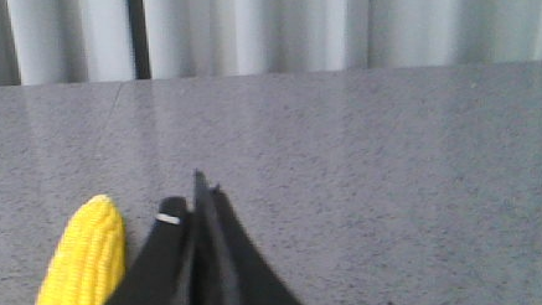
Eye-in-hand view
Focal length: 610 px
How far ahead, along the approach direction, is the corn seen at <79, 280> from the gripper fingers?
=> 203 millimetres
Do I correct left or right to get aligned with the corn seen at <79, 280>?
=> Left
